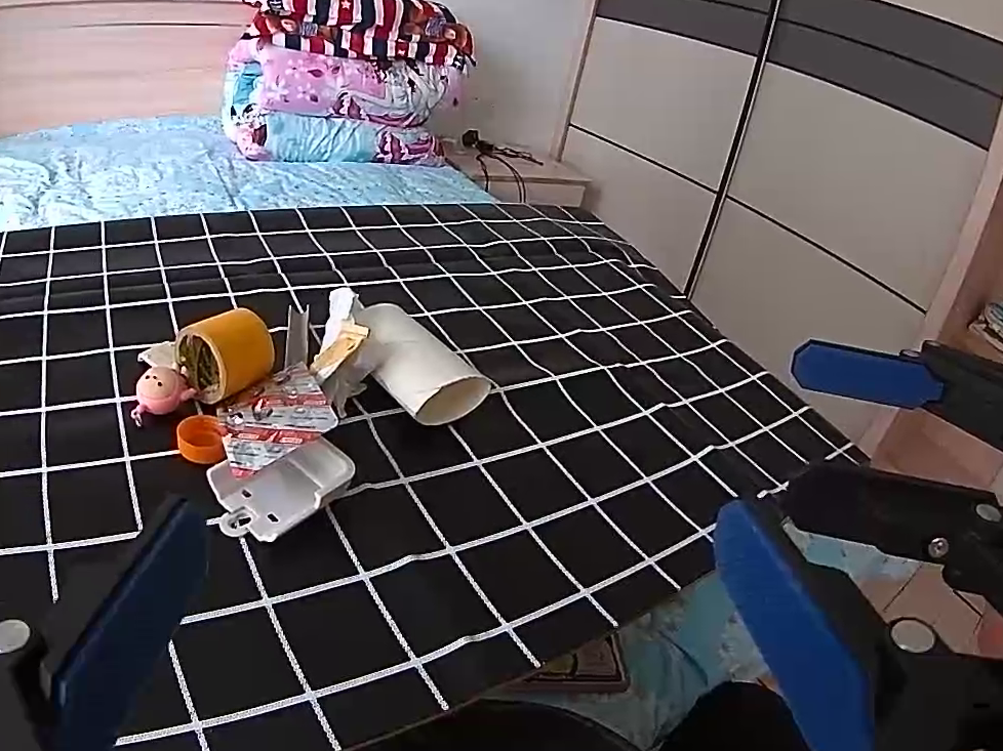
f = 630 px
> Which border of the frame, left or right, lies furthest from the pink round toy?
Right.
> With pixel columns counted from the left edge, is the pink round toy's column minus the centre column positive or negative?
Negative.
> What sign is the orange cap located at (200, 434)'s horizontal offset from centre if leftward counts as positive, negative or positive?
Positive.
